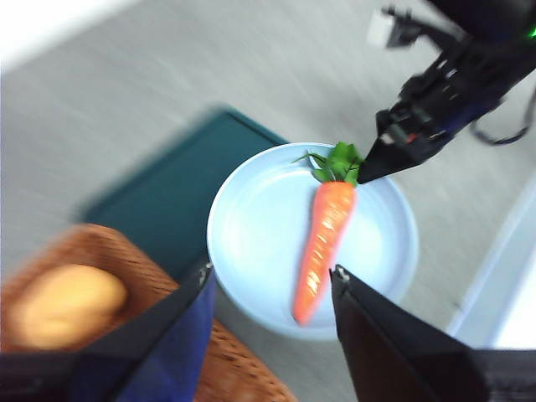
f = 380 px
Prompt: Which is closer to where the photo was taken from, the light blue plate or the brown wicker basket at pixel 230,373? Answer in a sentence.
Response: In this photo, of the light blue plate and the brown wicker basket at pixel 230,373, the one closer to the camera is the brown wicker basket.

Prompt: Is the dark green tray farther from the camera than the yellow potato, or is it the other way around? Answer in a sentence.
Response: Of the dark green tray and the yellow potato, the more distant from the viewpoint is the dark green tray.

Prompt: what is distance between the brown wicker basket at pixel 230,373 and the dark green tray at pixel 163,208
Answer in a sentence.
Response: The estimated distance from the dark green tray at pixel 163,208 to the brown wicker basket at pixel 230,373 is 22.6 cm.

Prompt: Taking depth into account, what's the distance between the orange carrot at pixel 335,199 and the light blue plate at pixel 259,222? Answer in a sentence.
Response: The actual distance between the orange carrot at pixel 335,199 and the light blue plate at pixel 259,222 is close to 8.0 cm.

